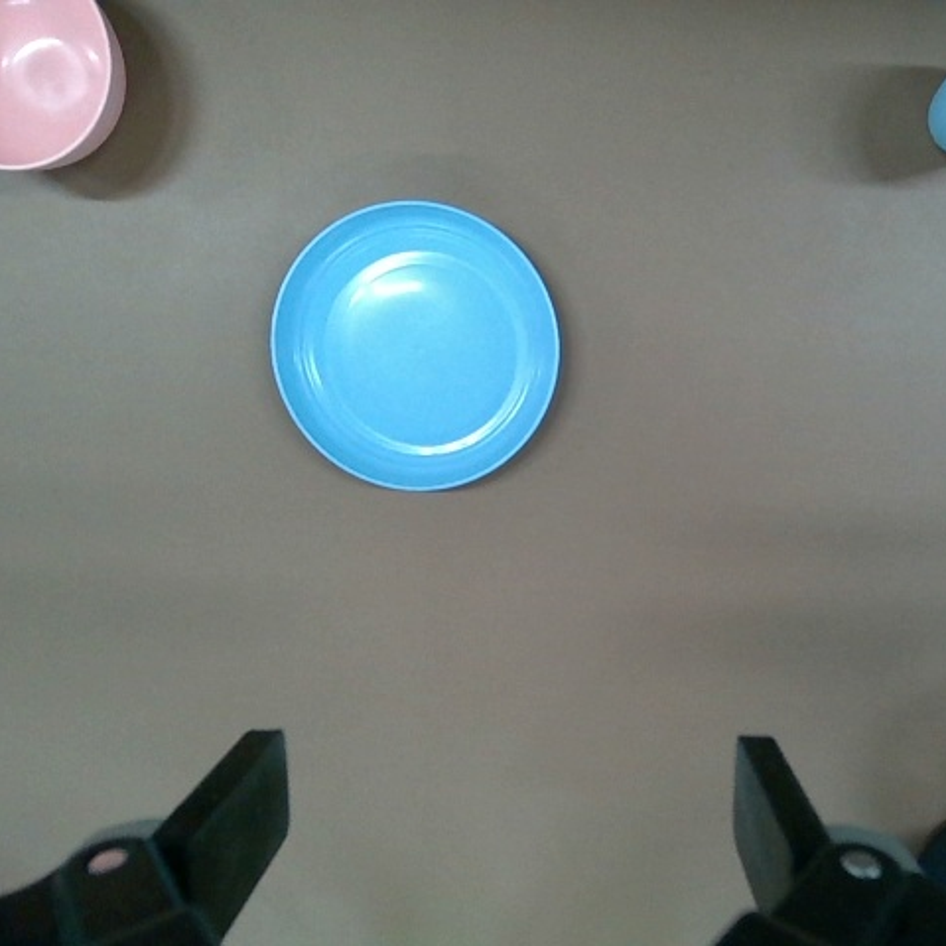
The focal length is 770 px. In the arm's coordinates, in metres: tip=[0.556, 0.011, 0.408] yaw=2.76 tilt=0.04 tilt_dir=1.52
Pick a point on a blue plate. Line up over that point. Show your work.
Blue plate: at (412, 334)
Spot straight below the gripper: (541, 473)
Error right in the image ≈ -0.089 m
Error up in the image ≈ 0.103 m
Image right, in the arm's axes = (cos(yaw), sin(yaw)) = (cos(2.76), sin(2.76)) = (-0.928, 0.372)
Image up, in the arm's axes = (-sin(yaw), cos(yaw)) = (-0.372, -0.928)
Move = error right × image right + error up × image up = -0.089 × (-0.928, 0.372) + 0.103 × (-0.372, -0.928) = (0.044, -0.129) m
Target = tip + move = (0.556, 0.011) + (0.044, -0.129) = (0.600, -0.118) m
Distance to move = √(0.044² + (-0.129)²) = 0.136 m
Lined up before moving (within 0.02 m)? 0.136 ≥ 0.02, so no
